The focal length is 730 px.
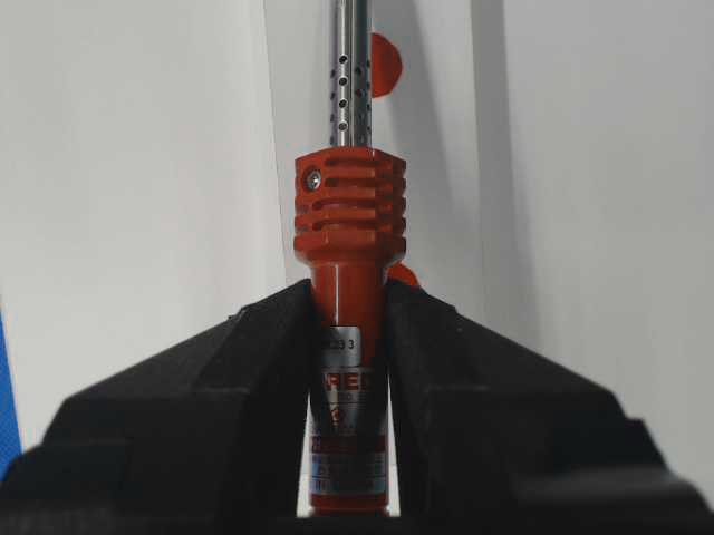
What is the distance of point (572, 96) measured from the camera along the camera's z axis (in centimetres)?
22.1

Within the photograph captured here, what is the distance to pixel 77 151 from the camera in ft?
0.702

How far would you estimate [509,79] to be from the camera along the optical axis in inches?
8.63

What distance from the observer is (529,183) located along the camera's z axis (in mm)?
222

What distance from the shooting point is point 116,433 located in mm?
74

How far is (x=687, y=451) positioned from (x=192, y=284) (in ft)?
0.537

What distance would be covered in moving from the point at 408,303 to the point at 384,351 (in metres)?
0.022

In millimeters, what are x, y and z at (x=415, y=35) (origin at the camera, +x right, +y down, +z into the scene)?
(18, -68, 202)

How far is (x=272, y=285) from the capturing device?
22.0cm

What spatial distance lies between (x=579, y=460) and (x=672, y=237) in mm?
176

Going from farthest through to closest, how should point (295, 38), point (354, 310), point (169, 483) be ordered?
point (295, 38), point (354, 310), point (169, 483)

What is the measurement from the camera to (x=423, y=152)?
0.204 metres

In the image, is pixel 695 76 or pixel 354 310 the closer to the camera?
pixel 354 310

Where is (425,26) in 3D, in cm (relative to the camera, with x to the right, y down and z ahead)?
(2.0, -7.0, 20.2)

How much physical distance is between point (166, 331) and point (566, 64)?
14.6 cm

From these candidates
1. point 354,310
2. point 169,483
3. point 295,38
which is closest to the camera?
point 169,483

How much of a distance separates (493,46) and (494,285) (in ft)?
0.237

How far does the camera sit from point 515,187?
8.73 inches

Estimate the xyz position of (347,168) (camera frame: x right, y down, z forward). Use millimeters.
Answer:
(-1, -22, 148)

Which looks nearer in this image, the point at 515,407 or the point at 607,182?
the point at 515,407

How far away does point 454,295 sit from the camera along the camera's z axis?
0.207 metres

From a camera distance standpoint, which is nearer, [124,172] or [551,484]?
[551,484]
